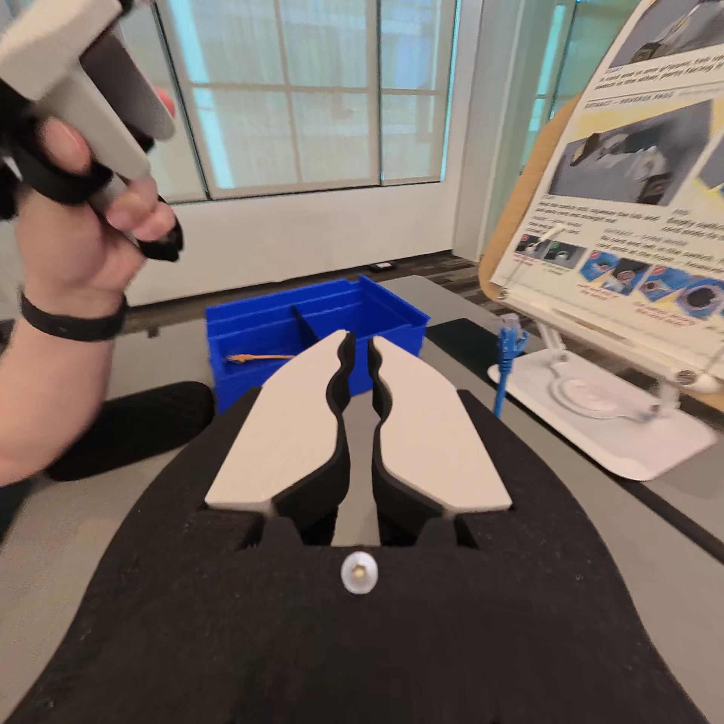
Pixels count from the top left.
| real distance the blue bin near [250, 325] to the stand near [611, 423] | 21.3 inches |
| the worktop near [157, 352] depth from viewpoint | 22.5 inches |
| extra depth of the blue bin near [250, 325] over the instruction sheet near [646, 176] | 9.4 inches |
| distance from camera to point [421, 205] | 125.2 inches |
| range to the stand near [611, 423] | 15.0 inches |
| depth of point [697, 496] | 12.1 inches |
